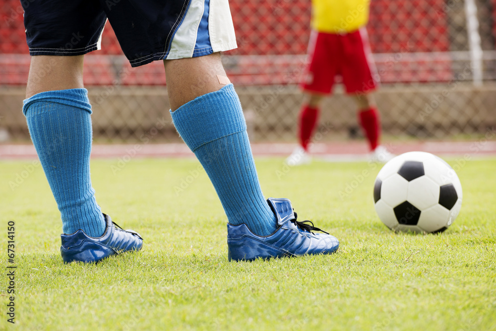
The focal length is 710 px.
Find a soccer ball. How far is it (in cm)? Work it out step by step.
Location: (417, 193)
Edge pixels: (373, 188), (461, 198)
Apparent span = sqrt((461 - 373)^2 + (198 - 188)^2) = 89 px
Real span ≈ 26.2 cm
Depth = focal length * real span / apparent span = 710 * 26.2 / 89 = 209.0 cm
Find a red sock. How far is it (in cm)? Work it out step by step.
Location: (307, 124)
Edge pixels: (303, 148), (309, 106)
Apparent span = sqrt((309 - 303)^2 + (148 - 106)^2) = 42 px
Real span ≈ 24.8 cm
Depth = focal length * real span / apparent span = 710 * 24.8 / 42 = 419.2 cm
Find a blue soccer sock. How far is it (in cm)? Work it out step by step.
Location: (225, 156)
Edge pixels: (200, 96), (261, 234)
Apparent span = sqrt((261 - 200)^2 + (234 - 96)^2) = 151 px
Real span ≈ 36.4 cm
Depth = focal length * real span / apparent span = 710 * 36.4 / 151 = 171.2 cm
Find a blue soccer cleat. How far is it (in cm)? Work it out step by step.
Location: (280, 238)
Edge pixels: (227, 241), (333, 236)
Apparent span = sqrt((333 - 227)^2 + (241 - 236)^2) = 106 px
Real span ≈ 26.9 cm
Depth = focal length * real span / apparent span = 710 * 26.9 / 106 = 180.2 cm
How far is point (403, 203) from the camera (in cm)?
208.4
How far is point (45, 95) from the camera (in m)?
1.785
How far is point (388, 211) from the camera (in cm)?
212.1
